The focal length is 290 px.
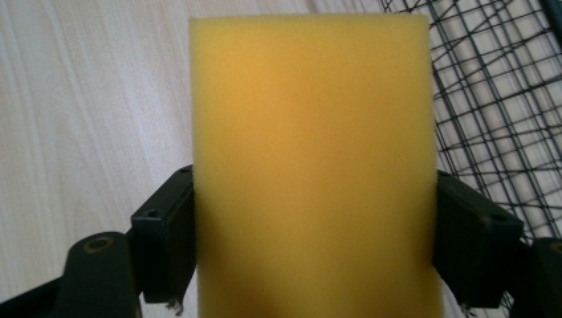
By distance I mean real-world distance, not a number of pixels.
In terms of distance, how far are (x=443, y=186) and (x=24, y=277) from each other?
19.1 centimetres

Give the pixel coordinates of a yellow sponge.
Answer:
(312, 159)

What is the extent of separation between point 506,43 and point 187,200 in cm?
18.3

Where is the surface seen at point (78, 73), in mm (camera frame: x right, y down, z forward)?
(-107, -45, 152)

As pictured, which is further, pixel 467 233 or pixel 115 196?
pixel 115 196

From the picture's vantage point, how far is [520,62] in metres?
0.154

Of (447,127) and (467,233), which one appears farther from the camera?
(447,127)

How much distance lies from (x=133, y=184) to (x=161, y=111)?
0.040 m

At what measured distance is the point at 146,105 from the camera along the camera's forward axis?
0.496 ft

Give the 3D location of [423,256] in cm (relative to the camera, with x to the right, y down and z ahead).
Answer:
(4.0, 2.7, 8.0)

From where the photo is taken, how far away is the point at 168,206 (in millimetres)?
69

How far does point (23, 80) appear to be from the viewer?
15.2cm

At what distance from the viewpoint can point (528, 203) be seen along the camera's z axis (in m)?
0.148

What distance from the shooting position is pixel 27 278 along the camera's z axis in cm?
14.3

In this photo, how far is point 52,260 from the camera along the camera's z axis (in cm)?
14.3

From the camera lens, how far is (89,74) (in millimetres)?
152

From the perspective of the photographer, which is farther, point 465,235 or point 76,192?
point 76,192

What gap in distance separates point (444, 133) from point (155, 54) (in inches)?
6.25
